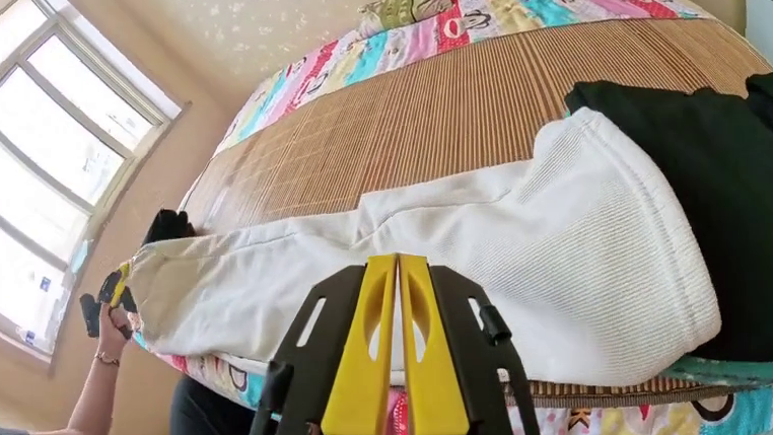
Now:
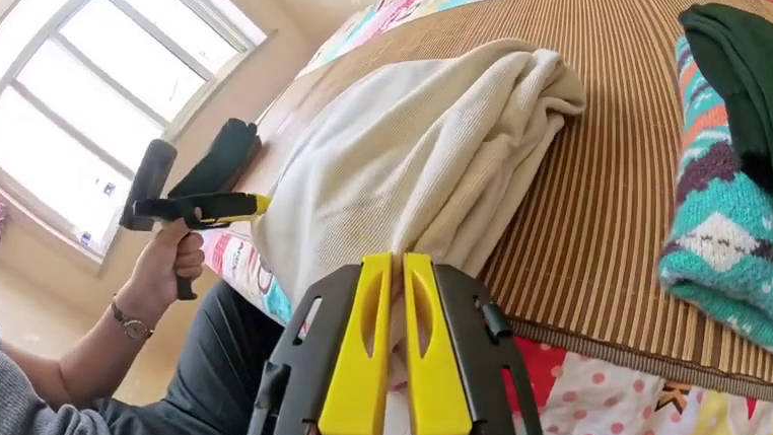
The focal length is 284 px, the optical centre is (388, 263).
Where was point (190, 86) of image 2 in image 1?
[110, 167]
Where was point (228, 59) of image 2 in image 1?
[145, 135]
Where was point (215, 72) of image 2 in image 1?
[133, 150]
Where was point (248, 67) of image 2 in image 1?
[165, 143]
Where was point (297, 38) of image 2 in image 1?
[211, 107]
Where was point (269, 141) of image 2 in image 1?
[201, 228]
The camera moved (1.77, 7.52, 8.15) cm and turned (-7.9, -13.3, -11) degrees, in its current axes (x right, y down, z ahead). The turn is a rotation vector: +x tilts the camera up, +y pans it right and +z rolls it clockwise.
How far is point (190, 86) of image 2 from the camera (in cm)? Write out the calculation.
In image 1: (110, 167)
Lens distortion: too large to triangulate
Estimated depth ≈ 149.0 cm
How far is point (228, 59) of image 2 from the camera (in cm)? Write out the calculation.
In image 1: (145, 135)
Lens distortion: too large to triangulate
Estimated depth ≈ 164.2 cm
